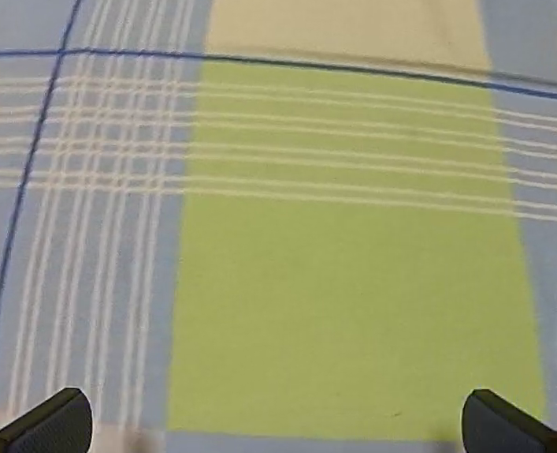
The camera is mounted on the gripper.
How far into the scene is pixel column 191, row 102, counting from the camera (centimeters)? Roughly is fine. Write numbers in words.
Twenty-six centimetres.
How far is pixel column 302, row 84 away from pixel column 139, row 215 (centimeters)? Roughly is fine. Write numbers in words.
Ten centimetres.
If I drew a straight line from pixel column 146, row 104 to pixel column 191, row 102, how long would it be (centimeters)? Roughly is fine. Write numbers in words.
Two centimetres.
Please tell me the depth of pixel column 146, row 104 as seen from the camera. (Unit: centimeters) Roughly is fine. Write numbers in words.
Twenty-six centimetres.
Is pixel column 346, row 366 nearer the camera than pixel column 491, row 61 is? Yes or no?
Yes.
